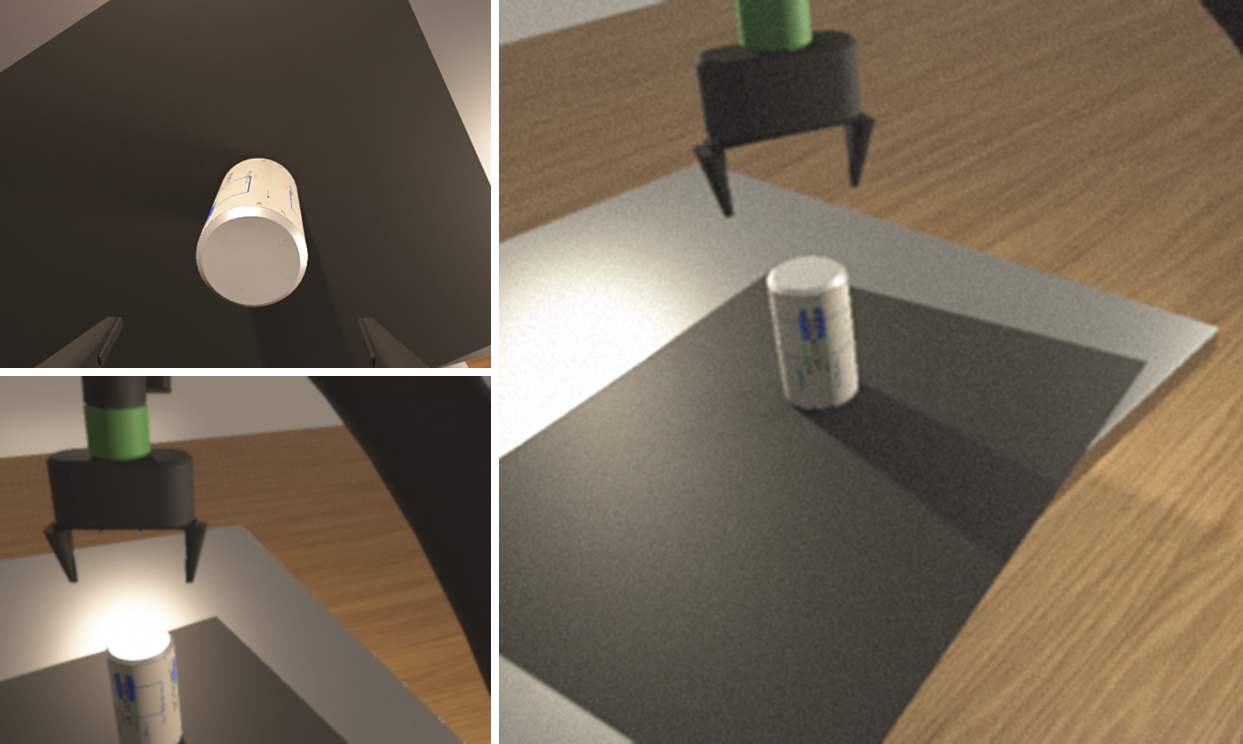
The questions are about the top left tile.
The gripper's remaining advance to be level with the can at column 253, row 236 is 6.2 cm.
